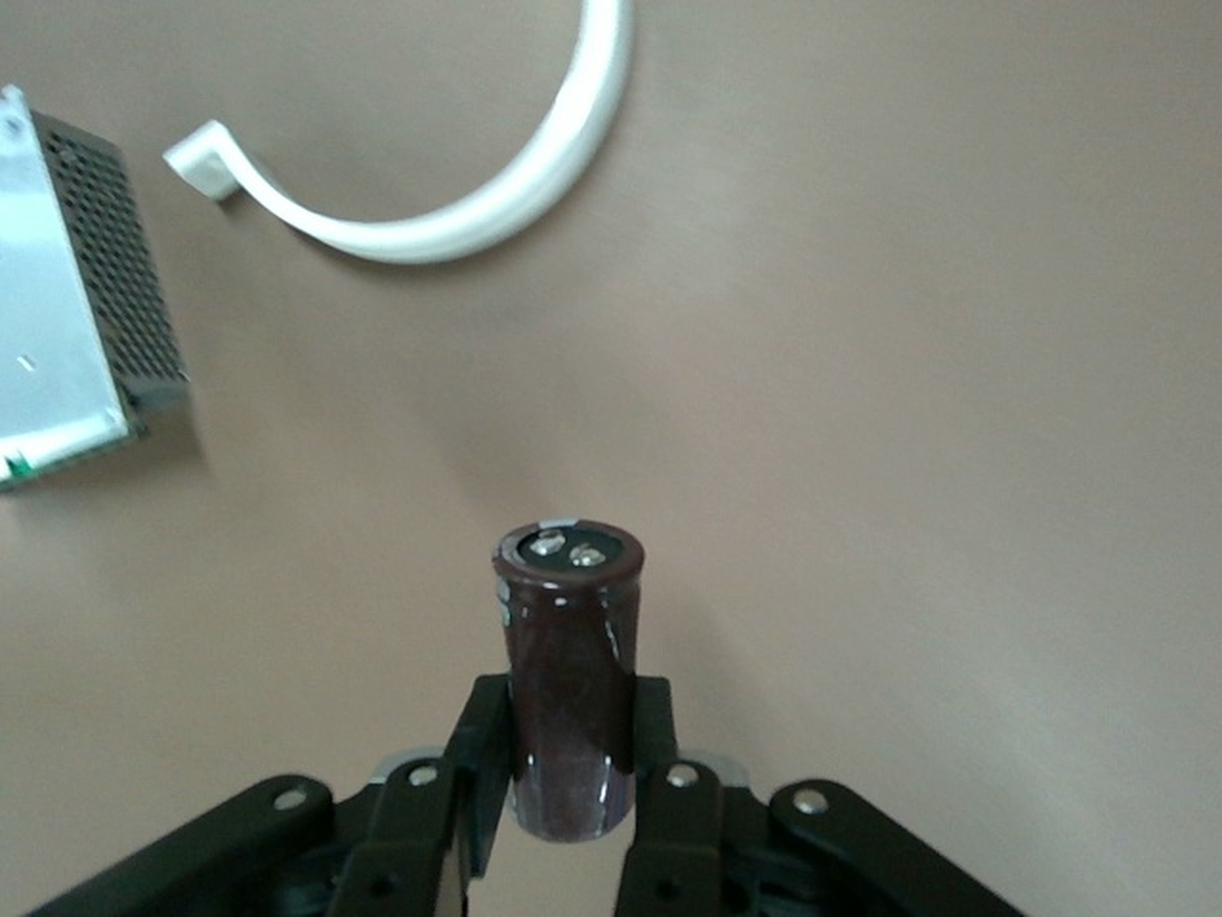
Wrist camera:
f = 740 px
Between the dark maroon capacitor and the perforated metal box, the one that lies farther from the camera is the perforated metal box.
